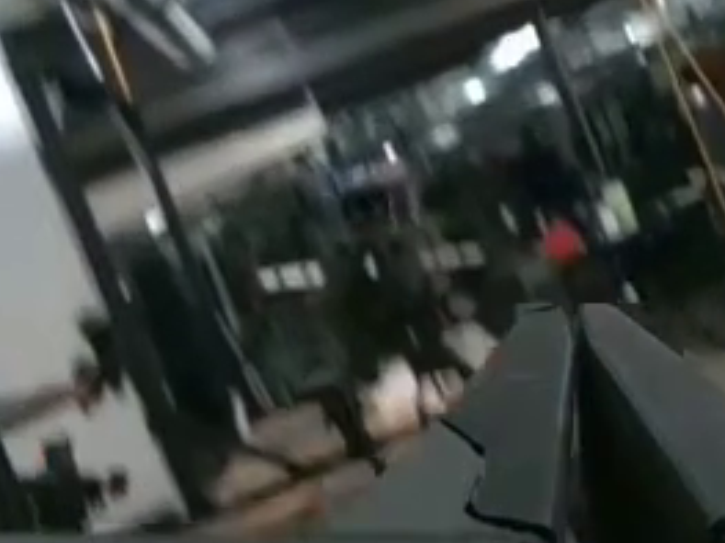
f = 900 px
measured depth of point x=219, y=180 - 15.6 ft.
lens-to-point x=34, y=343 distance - 11.5 ft.
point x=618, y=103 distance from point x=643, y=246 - 2.5 ft.
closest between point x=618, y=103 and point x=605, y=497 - Point x=605, y=497.
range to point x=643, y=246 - 15.2 ft.
